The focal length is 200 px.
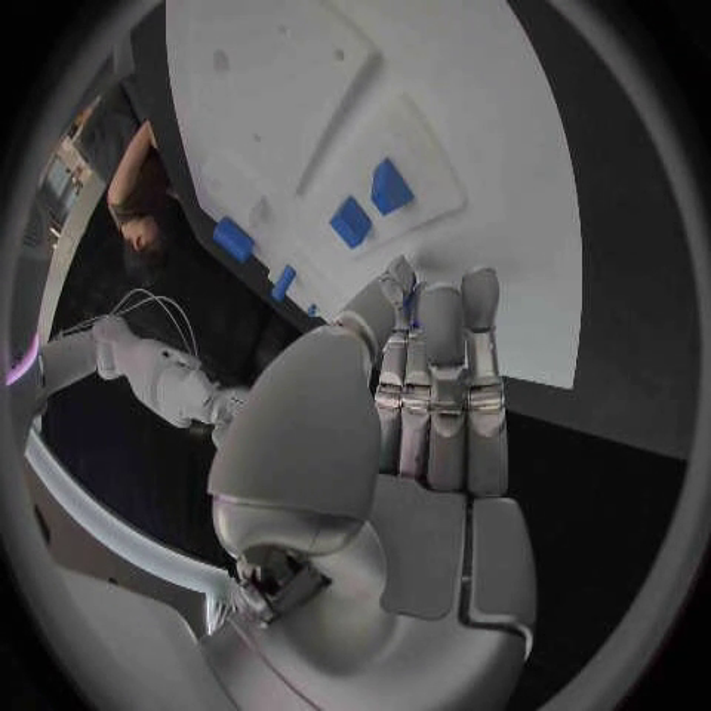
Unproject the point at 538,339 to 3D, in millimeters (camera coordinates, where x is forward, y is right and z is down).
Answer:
(116, 138, -10)

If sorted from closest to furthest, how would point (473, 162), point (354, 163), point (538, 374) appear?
point (473, 162) < point (354, 163) < point (538, 374)

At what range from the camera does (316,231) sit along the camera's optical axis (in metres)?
0.170

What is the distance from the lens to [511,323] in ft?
0.408

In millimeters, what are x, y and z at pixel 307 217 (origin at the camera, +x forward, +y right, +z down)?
(159, -45, -99)

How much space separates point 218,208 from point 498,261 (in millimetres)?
344

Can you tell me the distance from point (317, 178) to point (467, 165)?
0.098m

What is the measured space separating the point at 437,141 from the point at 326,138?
0.059m

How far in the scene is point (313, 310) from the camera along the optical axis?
0.299 meters

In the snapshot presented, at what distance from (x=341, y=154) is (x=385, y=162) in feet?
0.106

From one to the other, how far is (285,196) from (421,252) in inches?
4.85

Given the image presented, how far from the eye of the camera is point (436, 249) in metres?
0.118

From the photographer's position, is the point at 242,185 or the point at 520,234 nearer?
the point at 520,234

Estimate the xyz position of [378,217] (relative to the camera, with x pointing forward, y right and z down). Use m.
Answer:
(0.112, 0.013, -0.069)

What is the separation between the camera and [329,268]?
212 millimetres

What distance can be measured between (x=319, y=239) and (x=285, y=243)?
0.066 meters

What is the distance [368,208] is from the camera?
0.361ft

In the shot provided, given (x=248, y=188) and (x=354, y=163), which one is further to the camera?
(x=248, y=188)

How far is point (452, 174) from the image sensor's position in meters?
0.073

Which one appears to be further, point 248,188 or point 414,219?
point 248,188

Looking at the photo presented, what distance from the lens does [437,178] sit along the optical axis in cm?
7.7

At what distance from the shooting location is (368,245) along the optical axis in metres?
0.139

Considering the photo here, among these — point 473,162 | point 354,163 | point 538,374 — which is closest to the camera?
point 473,162
